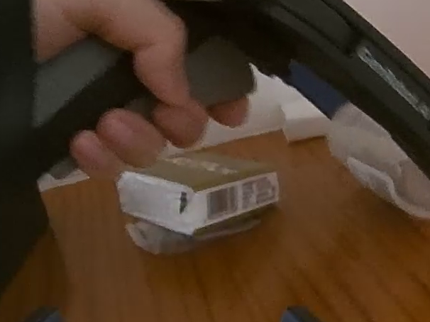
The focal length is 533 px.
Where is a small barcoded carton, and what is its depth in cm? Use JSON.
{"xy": [197, 199], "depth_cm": 25.6}
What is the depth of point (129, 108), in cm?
19.1
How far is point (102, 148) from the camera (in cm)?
19.1
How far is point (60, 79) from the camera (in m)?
0.175
